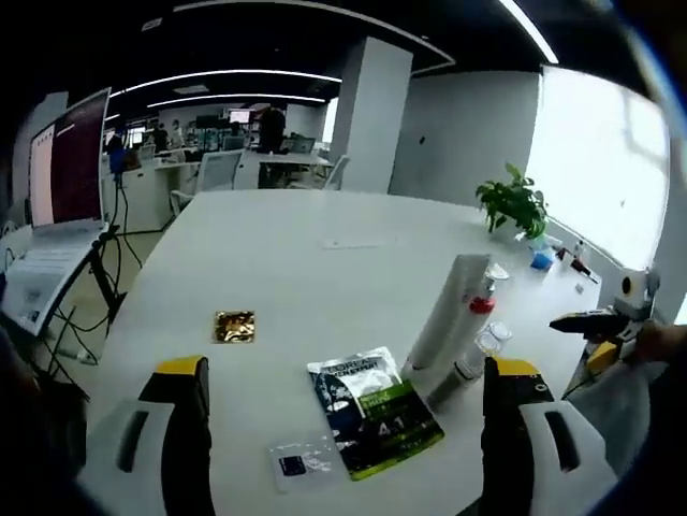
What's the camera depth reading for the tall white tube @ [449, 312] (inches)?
7.9
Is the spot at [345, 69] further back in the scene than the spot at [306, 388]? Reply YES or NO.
YES
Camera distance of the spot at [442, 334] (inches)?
8.5
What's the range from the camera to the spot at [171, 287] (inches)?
12.9
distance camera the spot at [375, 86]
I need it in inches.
94.0
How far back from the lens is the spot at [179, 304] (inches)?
11.8
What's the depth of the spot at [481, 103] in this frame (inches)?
81.5
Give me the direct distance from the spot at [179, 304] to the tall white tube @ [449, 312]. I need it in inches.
15.6
